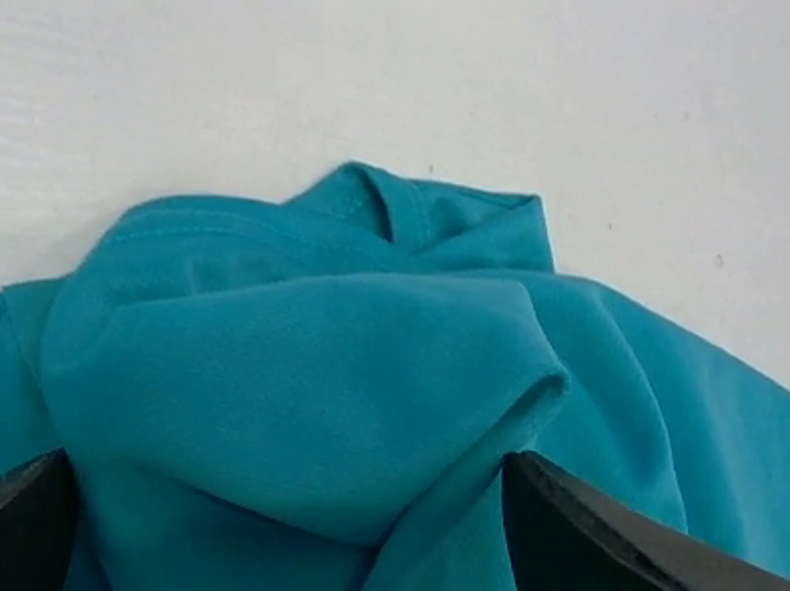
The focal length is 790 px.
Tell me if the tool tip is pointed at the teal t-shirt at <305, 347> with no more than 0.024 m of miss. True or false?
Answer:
True.
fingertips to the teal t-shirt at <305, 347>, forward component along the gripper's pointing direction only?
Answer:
0.019 m along the approach axis.
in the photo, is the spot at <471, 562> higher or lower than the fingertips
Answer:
In the photo, the spot at <471, 562> appears lower than the fingertips.
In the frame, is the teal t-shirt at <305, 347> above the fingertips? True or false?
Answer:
True.
